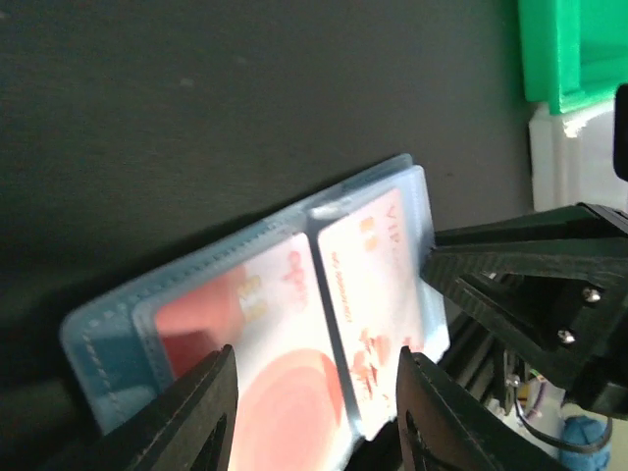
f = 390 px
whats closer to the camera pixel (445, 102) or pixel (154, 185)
pixel (154, 185)
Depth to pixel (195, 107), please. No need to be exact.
10 cm
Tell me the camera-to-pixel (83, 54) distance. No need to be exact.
8 cm
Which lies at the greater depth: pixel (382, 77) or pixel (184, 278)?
pixel (382, 77)
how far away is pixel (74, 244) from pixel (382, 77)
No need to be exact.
14 cm
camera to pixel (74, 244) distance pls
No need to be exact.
8 cm
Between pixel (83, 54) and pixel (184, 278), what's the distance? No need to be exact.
5 cm
